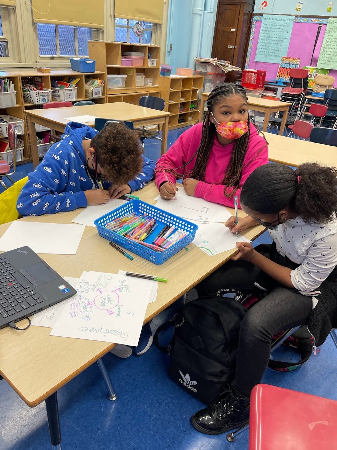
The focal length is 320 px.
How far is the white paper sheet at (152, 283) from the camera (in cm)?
102.2
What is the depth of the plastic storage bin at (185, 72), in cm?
620.3
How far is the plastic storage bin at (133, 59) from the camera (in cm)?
526.4
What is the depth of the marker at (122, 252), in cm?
117.6
